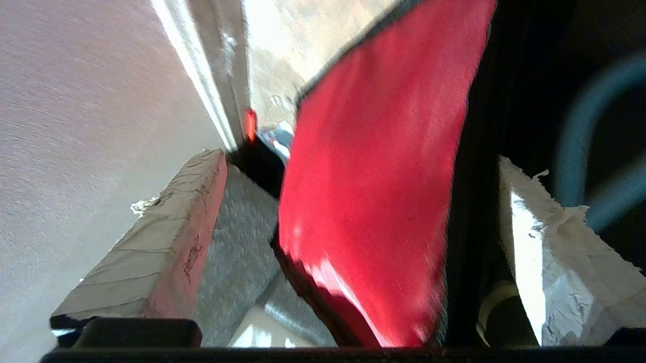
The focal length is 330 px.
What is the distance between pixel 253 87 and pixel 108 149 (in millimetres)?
244

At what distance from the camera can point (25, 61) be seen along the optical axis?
0.179 meters

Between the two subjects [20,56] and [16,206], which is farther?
[16,206]

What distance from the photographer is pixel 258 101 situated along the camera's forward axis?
1.803 ft

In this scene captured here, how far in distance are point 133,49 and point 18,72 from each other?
0.269 feet

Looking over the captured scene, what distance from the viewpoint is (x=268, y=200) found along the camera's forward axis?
2.462 ft

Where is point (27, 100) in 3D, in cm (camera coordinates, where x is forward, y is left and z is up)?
(19.7, 18.2, 5.2)

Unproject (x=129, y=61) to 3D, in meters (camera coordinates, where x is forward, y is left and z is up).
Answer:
(0.253, 0.154, 0.097)

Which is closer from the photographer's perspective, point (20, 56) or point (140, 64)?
point (20, 56)

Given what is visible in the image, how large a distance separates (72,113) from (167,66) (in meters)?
0.097

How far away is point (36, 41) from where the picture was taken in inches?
6.97

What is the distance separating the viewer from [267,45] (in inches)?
14.18

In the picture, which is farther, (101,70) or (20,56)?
(101,70)

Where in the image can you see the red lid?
(373, 192)

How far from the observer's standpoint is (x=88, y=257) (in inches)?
17.91

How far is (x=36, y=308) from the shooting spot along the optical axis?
41.7cm

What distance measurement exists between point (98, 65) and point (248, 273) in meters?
0.567

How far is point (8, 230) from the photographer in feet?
0.872
